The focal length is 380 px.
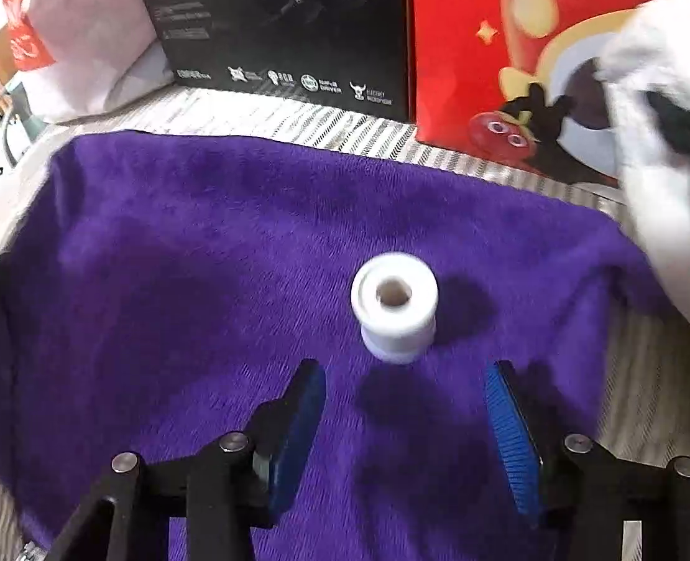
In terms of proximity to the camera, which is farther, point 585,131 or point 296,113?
point 296,113

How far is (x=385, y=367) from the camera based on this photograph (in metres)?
0.143

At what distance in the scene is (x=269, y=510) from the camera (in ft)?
0.217

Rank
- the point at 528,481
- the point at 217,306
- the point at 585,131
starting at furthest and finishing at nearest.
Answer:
the point at 217,306 > the point at 585,131 > the point at 528,481

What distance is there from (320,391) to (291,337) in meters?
0.043

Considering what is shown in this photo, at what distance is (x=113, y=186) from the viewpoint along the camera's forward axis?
21.4 centimetres

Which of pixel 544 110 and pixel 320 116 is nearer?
pixel 544 110

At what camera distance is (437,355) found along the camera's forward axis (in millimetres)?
141

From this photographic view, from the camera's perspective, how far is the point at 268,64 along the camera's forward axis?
0.215 m

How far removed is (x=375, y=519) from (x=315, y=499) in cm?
2.3

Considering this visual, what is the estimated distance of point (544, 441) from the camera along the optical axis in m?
0.072

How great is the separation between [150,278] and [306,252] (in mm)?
87

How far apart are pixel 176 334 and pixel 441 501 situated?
13.2cm

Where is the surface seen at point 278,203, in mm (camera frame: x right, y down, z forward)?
(-32, -36, 175)

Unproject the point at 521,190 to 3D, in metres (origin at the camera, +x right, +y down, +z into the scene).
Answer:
(0.065, -0.034, 0.128)

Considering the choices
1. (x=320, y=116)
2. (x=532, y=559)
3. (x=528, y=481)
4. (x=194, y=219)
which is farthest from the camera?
(x=320, y=116)

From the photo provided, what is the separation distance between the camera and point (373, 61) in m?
0.180

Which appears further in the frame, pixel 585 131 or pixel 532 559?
pixel 585 131

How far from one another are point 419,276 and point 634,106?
89mm

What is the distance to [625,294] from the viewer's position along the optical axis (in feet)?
0.416

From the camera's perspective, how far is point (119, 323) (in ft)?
0.572

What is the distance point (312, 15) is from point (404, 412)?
195 mm

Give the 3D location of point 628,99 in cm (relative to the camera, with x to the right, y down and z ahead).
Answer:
(8.2, -5.5, 8.2)
